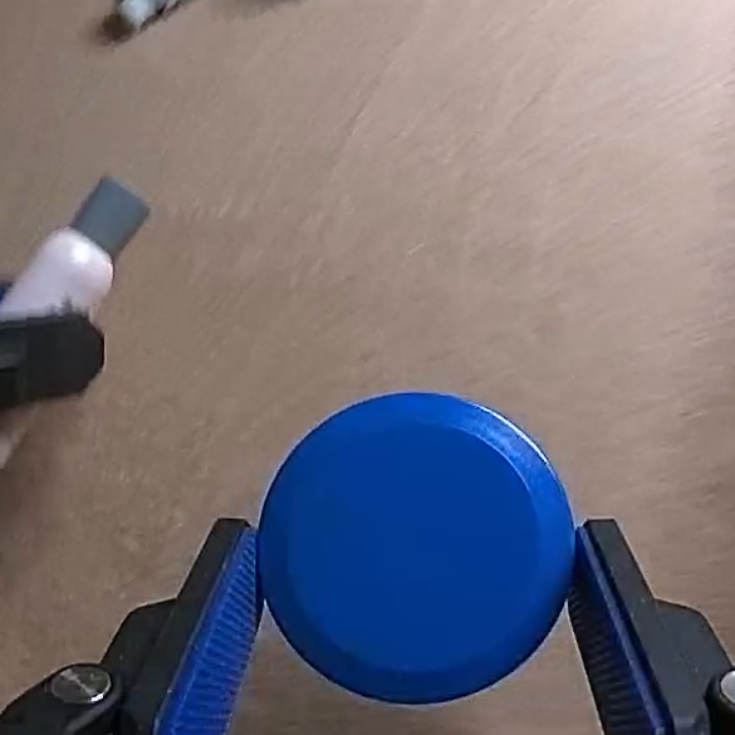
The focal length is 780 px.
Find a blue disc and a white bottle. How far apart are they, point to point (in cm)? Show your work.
Blue disc: pixel (419, 529), depth ≈ 11.1 cm
White bottle: pixel (69, 274), depth ≈ 16.4 cm
Gap across the image ≈ 8.9 cm
Depth gap = 16.4 - 11.1 = 5.3 cm
Distance = √(gap across the image² + depth gap²) = √(8.9² + 5.3²) = 10.4 cm
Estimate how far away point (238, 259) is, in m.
0.21
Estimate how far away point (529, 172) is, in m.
0.21
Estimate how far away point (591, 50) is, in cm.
22.4
